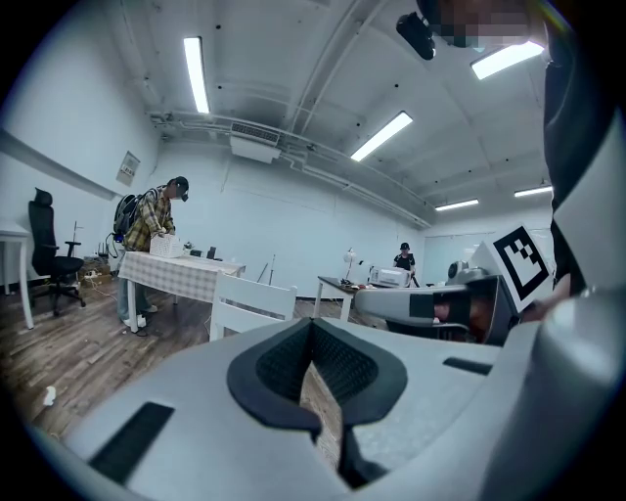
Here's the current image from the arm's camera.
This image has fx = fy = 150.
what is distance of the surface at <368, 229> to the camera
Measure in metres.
Approx. 3.987 metres.
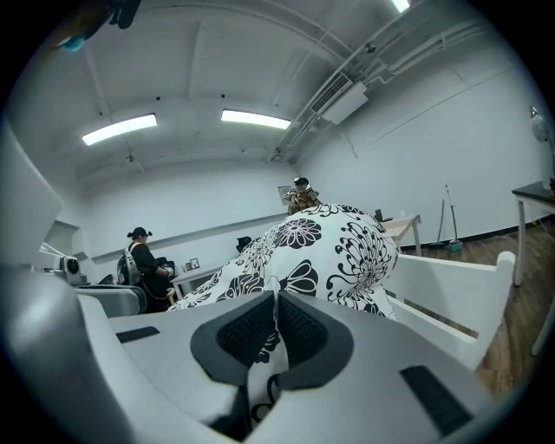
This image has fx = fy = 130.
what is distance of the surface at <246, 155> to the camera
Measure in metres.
Approx. 3.013 metres.
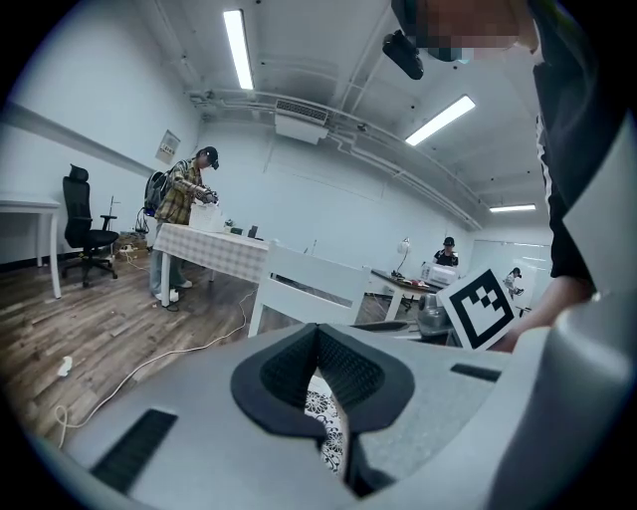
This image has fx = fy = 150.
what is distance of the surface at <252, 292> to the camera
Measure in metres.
Approx. 2.010 metres.
